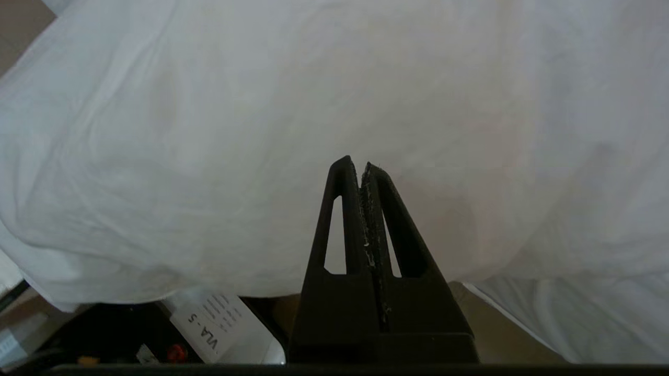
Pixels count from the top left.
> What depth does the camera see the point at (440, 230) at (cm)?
19.3 centimetres
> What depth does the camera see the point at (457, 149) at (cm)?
16.9 centimetres
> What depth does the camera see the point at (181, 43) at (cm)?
15.7 centimetres
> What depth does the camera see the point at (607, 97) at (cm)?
15.9 centimetres
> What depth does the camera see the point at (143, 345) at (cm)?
55.6 centimetres
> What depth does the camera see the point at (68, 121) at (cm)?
18.8 centimetres
